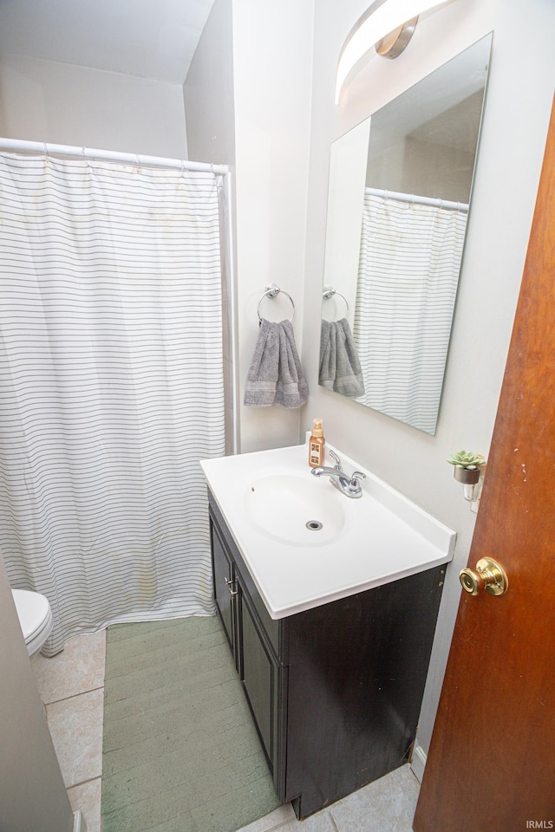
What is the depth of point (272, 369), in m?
1.500
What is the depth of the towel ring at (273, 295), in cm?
149.0
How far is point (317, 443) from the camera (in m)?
1.394
